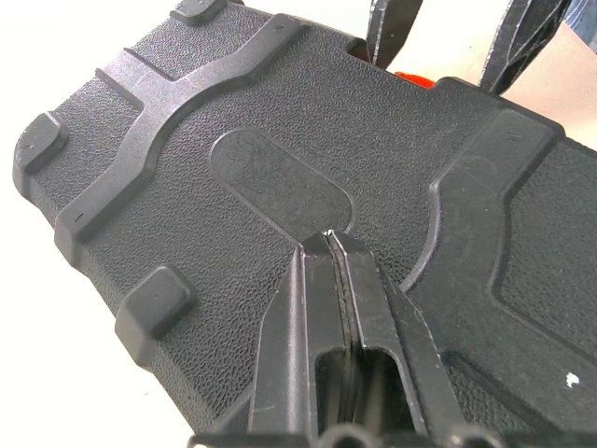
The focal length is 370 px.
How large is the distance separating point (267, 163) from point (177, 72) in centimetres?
7.4

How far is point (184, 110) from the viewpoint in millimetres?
157

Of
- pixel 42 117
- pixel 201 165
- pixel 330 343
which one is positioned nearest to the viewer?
pixel 330 343

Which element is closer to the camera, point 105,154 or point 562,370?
point 562,370

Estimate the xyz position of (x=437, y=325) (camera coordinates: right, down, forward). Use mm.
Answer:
(37, 26, 97)

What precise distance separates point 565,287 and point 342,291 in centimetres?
6.3

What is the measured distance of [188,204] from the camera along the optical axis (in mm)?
138

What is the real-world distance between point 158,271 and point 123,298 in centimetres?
1.5

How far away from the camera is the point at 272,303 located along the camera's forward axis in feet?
0.313

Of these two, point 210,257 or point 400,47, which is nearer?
point 210,257

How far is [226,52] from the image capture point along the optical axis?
169 millimetres

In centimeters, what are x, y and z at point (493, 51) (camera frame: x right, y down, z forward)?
(7.0, -6.3, 13.1)

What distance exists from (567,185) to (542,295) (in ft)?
0.122

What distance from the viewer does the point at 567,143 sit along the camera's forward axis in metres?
0.117

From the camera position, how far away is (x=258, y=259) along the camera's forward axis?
0.122 metres

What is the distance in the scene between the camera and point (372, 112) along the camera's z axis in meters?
0.137

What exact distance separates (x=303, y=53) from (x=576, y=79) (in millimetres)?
128

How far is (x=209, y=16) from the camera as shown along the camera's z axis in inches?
7.11

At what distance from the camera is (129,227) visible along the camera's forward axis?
14.1cm

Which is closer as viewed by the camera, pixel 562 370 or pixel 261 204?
pixel 562 370

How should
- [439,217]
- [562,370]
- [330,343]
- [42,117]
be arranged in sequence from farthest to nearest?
[42,117] → [439,217] → [562,370] → [330,343]

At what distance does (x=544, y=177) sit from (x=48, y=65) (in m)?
0.339

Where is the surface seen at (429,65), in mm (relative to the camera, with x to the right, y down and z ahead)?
(69, -85, 193)
